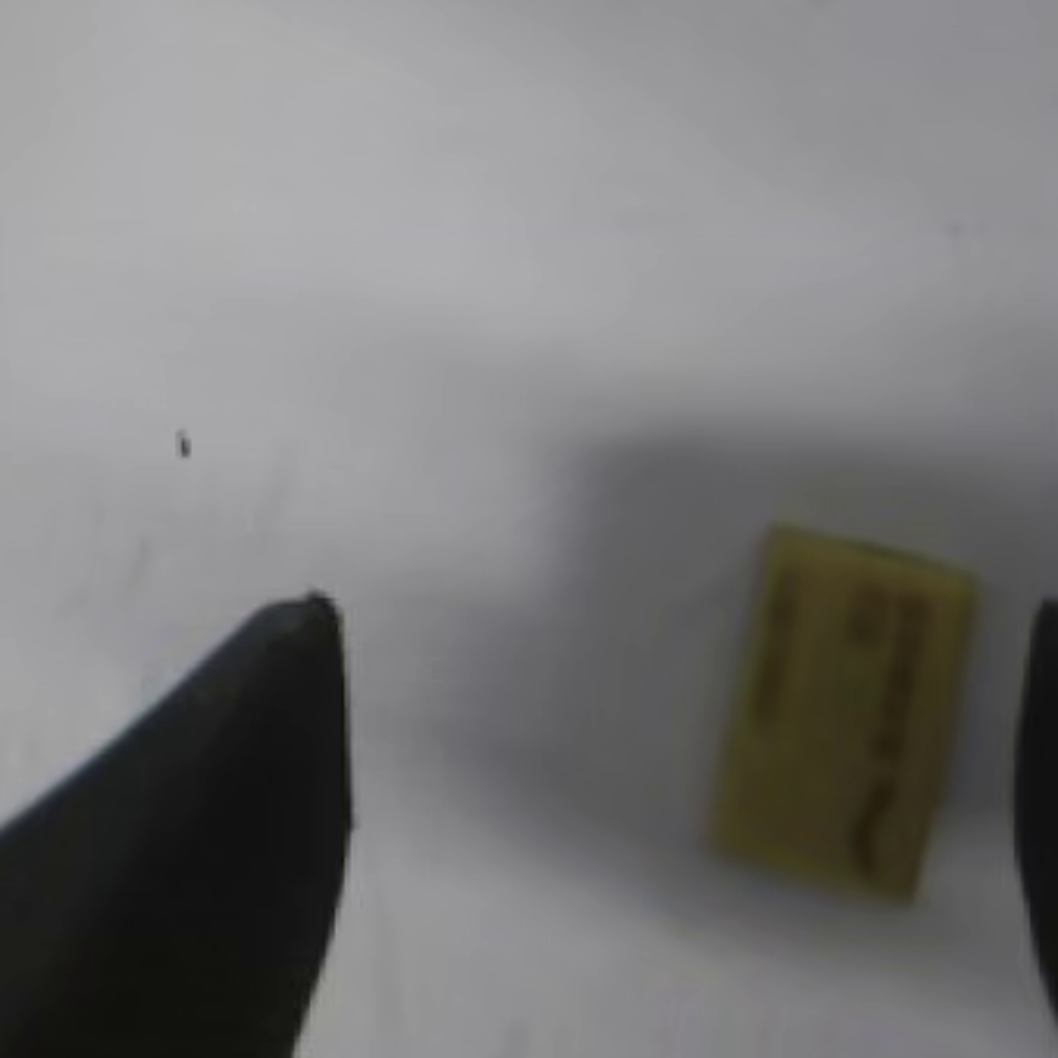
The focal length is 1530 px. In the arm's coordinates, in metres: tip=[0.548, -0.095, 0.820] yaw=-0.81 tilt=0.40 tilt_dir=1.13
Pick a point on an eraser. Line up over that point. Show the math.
Eraser: pixel (846, 712)
Spot straight below the gripper: (727, 645)
Gap right in the picture ≈ 0.012 m
Gap up in the picture ≈ -0.006 m
Picture right, in the arm's axes = (cos(yaw), sin(yaw)) = (cos(-0.81), sin(-0.81)) = (0.689, -0.724)
Picture up, in the arm's axes = (-sin(yaw), cos(yaw)) = (0.724, 0.689)
Move = gap right · picture right + gap up · picture up = 0.012 · (0.689, -0.724) + (-0.006) · (0.724, 0.689) = (0.004, -0.013) m
Goal = tip + move = (0.548, -0.095) + (0.004, -0.013) = (0.552, -0.108) m
Length of the move = √(0.004² + (-0.013)²) = 0.014 m
Already lined up (within 0.02 m)? 0.014 < 0.02, so yes
